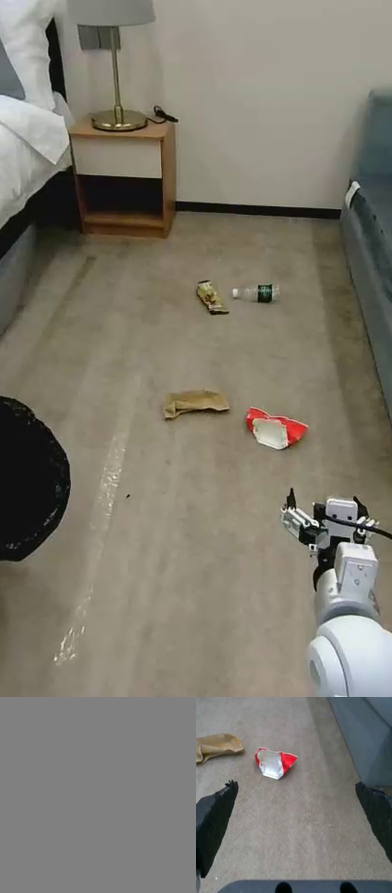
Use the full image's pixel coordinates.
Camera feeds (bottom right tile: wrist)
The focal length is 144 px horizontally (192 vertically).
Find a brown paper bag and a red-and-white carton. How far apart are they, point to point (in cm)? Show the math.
Brown paper bag: at (217, 746), depth ≈ 54.7 cm
Red-and-white carton: at (274, 762), depth ≈ 49.9 cm
Offset across the image ≈ 23.0 cm
Depth offset = 54.7 − 49.9 = 4.8 cm
Total distance = √(offset across the image² + depth offset²) = √(23.0² + 4.8²) = 23.5 cm
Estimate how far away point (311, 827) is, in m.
0.418
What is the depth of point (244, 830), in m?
0.405
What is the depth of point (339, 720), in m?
0.705
